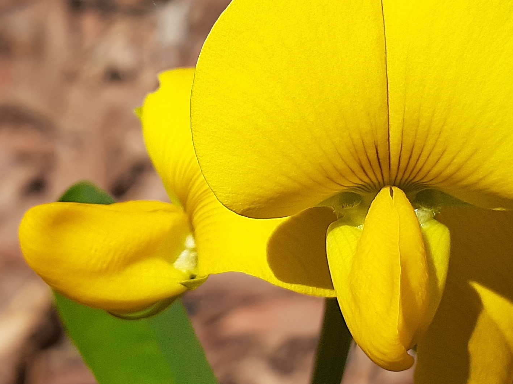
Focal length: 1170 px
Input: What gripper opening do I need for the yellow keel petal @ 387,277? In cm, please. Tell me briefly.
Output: About 0.7 centimeters across.
